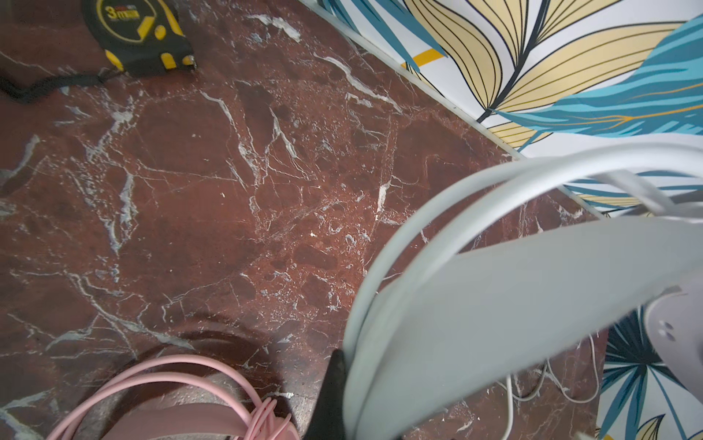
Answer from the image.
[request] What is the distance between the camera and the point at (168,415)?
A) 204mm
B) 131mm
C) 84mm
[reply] A
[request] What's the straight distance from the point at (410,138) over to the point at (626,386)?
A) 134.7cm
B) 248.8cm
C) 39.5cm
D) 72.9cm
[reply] D
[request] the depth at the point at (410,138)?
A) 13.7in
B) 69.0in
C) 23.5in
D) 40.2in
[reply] A
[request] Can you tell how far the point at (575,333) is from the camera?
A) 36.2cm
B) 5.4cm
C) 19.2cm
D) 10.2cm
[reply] B
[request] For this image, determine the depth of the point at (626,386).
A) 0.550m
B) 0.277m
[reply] A
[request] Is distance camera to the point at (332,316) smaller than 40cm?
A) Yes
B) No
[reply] A
